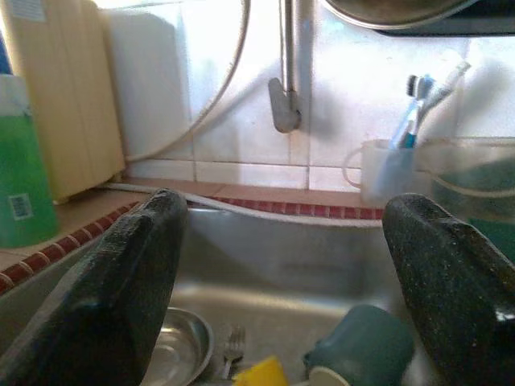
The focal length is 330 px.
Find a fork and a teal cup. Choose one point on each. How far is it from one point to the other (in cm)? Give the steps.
Fork: at (232, 346), depth: about 40.4 cm
Teal cup: at (362, 354), depth: about 30.9 cm
Offset in the image plane: about 13.6 cm
Depth offset = 40.4 - 30.9 = 9.5 cm
Straight-line distance = sqrt(offset in the image plane^2 + depth offset^2) = sqrt(13.6^2 + 9.5^2) = 16.6 cm
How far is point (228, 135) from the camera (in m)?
0.507
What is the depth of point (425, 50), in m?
0.406
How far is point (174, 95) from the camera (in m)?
0.510
